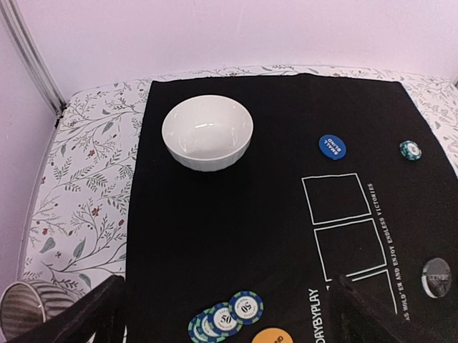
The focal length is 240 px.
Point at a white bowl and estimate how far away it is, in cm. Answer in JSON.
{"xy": [207, 130], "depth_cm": 35.8}
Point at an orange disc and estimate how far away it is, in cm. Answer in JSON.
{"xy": [274, 335], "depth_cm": 22.5}
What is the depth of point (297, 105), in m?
0.423
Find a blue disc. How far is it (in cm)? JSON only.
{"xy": [331, 146], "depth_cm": 37.0}
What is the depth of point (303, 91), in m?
0.447
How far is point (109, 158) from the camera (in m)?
0.365
